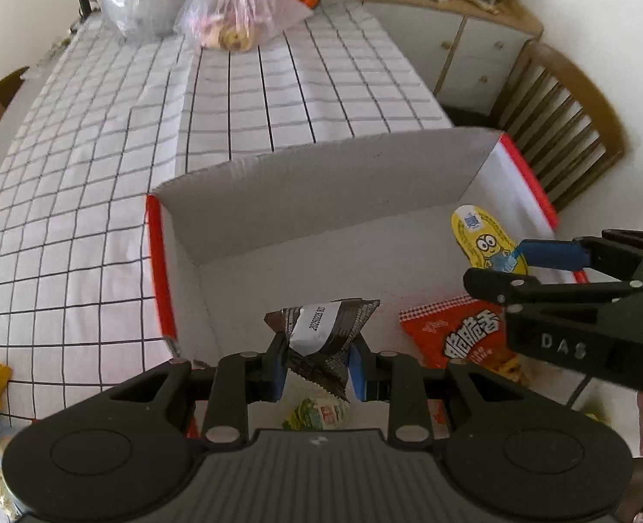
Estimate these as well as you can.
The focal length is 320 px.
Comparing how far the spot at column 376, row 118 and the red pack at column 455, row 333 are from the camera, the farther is the spot at column 376, row 118.
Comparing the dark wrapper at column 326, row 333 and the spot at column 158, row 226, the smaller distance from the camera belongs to the dark wrapper at column 326, row 333.
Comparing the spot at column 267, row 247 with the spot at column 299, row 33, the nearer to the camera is the spot at column 267, row 247.
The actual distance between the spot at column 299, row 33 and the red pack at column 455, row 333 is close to 20.2 inches.
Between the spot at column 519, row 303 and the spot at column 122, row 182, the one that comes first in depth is the spot at column 519, row 303.
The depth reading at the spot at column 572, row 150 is 25.1 inches.
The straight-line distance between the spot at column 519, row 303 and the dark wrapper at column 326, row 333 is 3.5 inches.
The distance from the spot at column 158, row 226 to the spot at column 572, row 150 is 37.2 inches.
